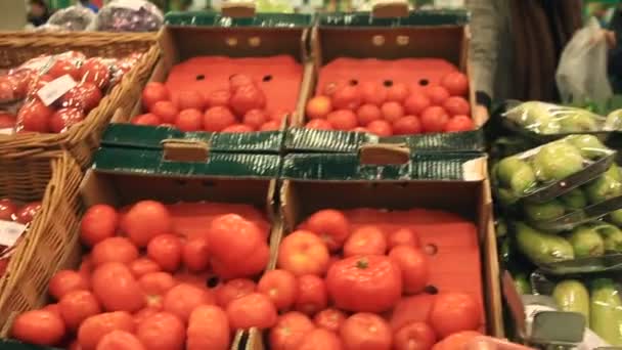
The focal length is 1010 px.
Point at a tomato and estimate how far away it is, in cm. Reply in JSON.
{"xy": [364, 283], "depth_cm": 129.1}
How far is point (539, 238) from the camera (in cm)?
139.3
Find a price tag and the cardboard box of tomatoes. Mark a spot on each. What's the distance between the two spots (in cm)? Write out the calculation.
Price tag: at (55, 89), depth ≈ 160.8 cm
Cardboard box of tomatoes: at (221, 82), depth ≈ 175.7 cm
Difference across the image ≈ 25.2 cm
Depth difference = 175.7 − 160.8 = 14.9 cm
Straight-line distance = √(difference across the image² + depth difference²) = √(25.2² + 14.9²) = 29.3 cm
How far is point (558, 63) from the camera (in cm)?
199.3
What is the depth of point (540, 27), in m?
1.938
